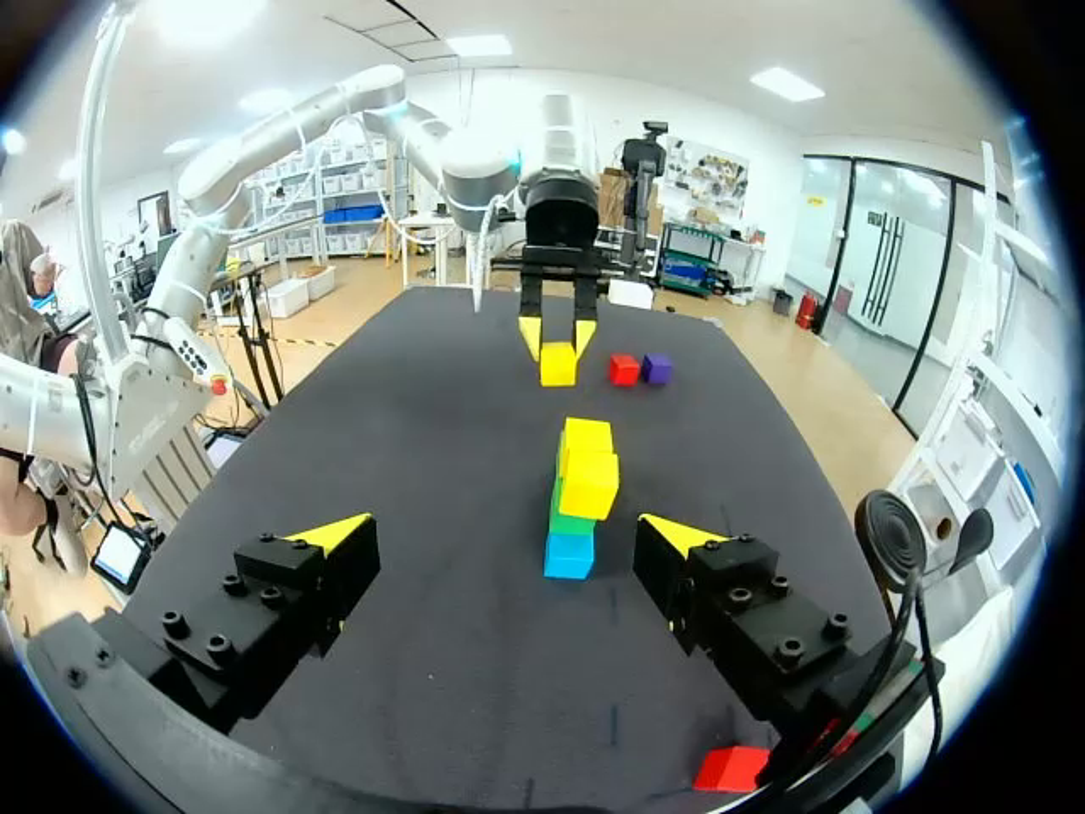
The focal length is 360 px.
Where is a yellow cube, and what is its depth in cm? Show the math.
Pixel: (555, 356)
Endpoints: (557, 343), (557, 385)
Apparent span = 385 - 343 = 42 px
True span ≈ 3.8 cm
Distance from the camera = focal length * true span / apparent span = 360 * 3.8 / 42 = 32.6 cm
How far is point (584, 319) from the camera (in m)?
0.326
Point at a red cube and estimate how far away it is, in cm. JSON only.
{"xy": [623, 365], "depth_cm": 44.0}
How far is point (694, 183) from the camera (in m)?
3.517
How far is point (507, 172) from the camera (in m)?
0.375
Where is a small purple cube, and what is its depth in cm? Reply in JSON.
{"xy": [656, 368], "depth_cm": 45.0}
